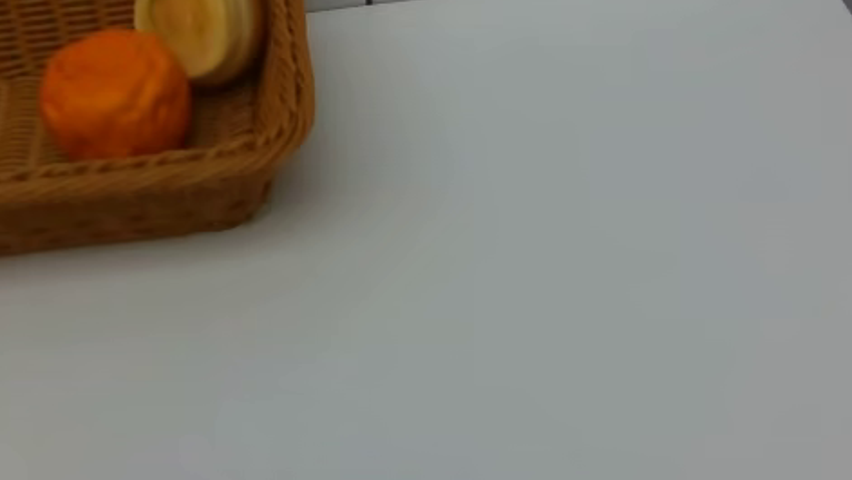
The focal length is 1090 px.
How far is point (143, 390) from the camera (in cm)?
48.0
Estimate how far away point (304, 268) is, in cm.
52.6
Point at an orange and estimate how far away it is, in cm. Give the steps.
Location: (114, 89)
Opposite edges: (40, 99), (189, 87)
Apparent span = √((189 - 40)² + (99 - 87)²) = 149 px
Physical span ≈ 7.3 cm
Distance from the camera = focal length · physical span / apparent span = 1090 · 7.3 / 149 = 53.4 cm
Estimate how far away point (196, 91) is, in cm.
61.4
